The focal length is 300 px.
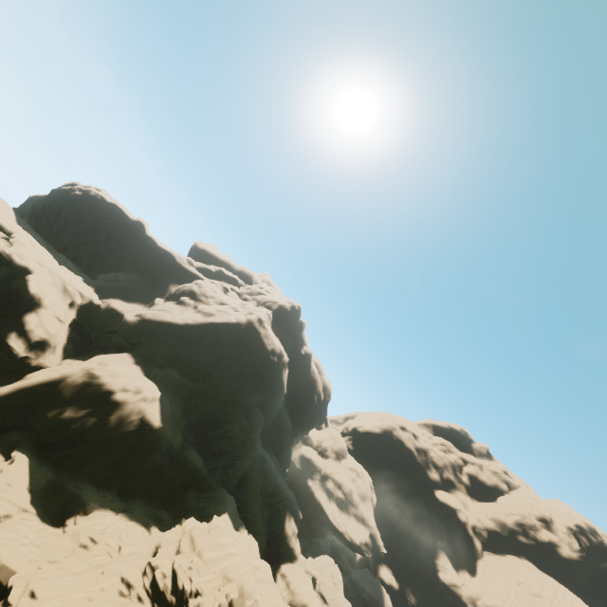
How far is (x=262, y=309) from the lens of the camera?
5047 centimetres

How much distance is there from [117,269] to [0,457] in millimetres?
34030

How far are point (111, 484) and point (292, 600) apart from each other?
87.4ft

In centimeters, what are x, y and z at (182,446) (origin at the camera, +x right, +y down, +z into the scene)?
(-1294, 1527, 3247)

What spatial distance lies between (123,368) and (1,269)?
12572 mm

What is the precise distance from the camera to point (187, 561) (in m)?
20.8

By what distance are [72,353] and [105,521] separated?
667 inches

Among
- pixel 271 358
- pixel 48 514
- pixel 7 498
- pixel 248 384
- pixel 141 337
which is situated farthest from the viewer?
pixel 271 358

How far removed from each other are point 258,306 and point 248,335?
1133cm

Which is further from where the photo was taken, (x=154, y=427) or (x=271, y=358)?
(x=271, y=358)

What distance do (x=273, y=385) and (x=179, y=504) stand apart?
19.0 metres

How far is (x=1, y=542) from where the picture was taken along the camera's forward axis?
15953 mm

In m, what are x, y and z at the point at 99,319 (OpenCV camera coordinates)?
(-23.19, 1.78, 34.44)

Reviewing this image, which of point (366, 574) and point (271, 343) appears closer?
point (271, 343)

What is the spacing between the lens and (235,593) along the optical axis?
20.2 metres

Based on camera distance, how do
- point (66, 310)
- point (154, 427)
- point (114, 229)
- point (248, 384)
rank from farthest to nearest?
point (114, 229) > point (248, 384) > point (66, 310) > point (154, 427)

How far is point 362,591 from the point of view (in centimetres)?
6950

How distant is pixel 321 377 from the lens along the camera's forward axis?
72.8 m

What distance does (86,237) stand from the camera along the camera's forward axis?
4634 cm

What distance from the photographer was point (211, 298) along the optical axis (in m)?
47.2

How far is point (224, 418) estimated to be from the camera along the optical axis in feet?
127

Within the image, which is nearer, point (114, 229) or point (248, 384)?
point (248, 384)

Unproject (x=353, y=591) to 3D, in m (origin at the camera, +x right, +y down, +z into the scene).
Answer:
(11.37, 65.74, 69.31)
